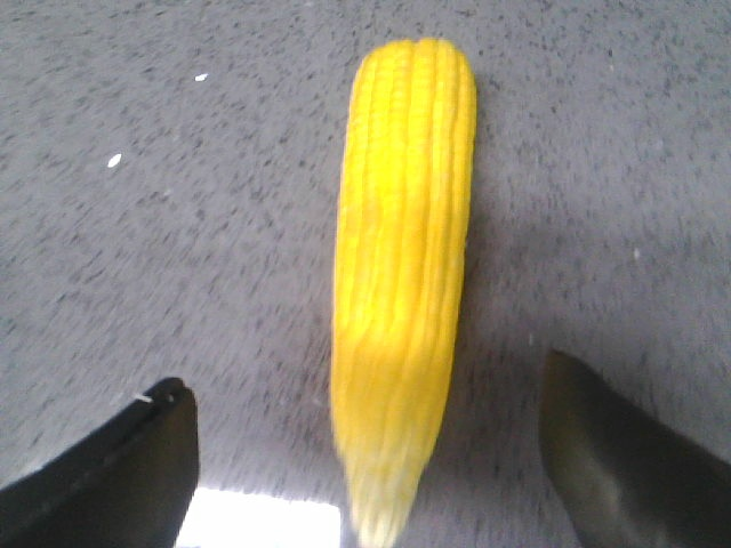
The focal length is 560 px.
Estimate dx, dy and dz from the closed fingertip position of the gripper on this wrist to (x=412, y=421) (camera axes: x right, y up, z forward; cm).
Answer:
(1.4, -2.2, 7.4)

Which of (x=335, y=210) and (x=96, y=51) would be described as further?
(x=96, y=51)

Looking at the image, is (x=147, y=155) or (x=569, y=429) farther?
(x=147, y=155)

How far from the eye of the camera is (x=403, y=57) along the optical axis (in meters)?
0.221

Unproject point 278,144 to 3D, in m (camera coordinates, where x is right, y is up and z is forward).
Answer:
(-0.038, 0.053, 0.258)

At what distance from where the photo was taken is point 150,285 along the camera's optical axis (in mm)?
242

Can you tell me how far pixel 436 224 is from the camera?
0.204 metres

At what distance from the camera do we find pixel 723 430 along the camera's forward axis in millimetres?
227

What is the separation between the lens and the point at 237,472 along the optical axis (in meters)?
0.224

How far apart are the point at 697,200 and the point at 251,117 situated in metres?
0.203

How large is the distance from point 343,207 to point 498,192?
78mm

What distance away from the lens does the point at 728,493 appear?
71 mm

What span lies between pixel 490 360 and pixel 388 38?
6.22 inches

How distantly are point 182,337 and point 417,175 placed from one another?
0.391 ft

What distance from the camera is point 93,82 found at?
0.266 m

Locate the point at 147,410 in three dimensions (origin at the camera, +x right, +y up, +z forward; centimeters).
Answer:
(-3.7, -2.6, 9.7)

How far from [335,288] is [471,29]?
0.495 ft

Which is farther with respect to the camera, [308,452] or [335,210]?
[335,210]

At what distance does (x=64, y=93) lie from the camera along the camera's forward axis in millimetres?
265

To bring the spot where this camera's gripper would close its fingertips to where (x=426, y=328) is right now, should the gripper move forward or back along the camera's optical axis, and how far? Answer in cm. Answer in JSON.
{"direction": "forward", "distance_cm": 8.0}

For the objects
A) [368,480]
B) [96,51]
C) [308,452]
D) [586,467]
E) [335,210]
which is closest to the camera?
[586,467]

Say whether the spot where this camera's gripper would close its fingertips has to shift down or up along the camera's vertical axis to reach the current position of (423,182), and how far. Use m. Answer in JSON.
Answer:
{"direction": "up", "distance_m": 0.061}

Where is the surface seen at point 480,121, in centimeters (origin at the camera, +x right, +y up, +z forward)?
(5.5, 6.4, 26.1)

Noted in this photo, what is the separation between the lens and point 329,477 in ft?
0.734

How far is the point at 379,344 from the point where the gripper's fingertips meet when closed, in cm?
7.6

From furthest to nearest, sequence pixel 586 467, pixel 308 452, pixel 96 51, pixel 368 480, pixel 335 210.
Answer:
pixel 96 51
pixel 335 210
pixel 308 452
pixel 368 480
pixel 586 467
